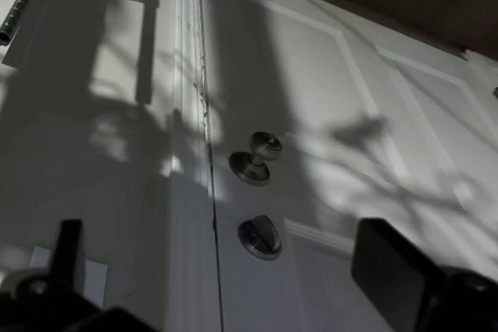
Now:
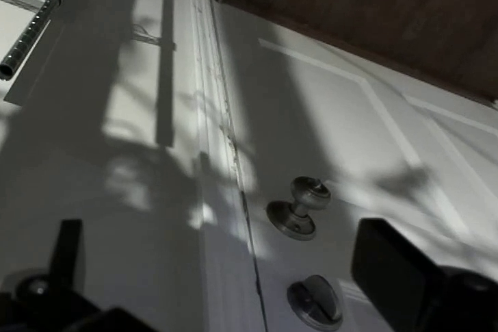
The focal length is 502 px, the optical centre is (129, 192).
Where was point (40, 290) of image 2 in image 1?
on the gripper
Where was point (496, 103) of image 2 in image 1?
[467, 52]
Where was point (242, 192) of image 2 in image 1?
[209, 144]
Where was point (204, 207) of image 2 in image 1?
[173, 158]
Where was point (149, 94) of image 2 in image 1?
[132, 53]
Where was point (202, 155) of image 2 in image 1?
[176, 111]
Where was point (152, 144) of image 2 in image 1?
[132, 101]
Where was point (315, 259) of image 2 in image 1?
[266, 202]
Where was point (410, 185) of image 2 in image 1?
[364, 135]
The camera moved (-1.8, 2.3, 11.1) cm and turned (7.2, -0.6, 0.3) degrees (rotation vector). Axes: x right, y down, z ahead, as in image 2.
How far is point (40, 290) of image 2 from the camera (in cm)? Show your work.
In image 1: it moves with the camera, so can't triangulate
Depth ~ 11.3 cm
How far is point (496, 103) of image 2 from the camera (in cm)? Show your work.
In image 1: (467, 52)
Lens distortion: small
Without the rotation = (467, 52) rotated by (-7.2, 0.6, -0.3) degrees = (465, 116)
Parallax in x = 465 - 496 = -31 px
Pixels from centre = 465 - 129 = 336 px
Depth = (focal length * move right - pixels from centre * move ahead) / parallax = (502 * (-1.8) - 336 * 11.1) / (-31) = (-903.6 - 3729.6) / (-31) = -4633.2 / (-31) = 149.5 cm
